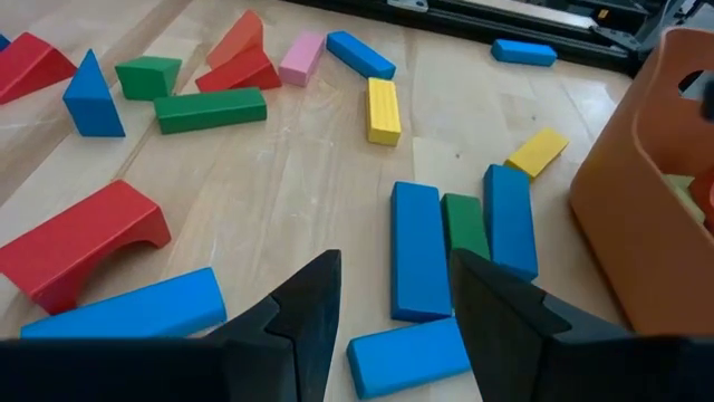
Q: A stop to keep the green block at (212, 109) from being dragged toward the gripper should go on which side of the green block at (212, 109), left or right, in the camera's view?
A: right
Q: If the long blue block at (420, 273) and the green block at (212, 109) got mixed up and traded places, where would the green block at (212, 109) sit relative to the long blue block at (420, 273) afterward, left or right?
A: right
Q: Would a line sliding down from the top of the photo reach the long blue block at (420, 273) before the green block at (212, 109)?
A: no
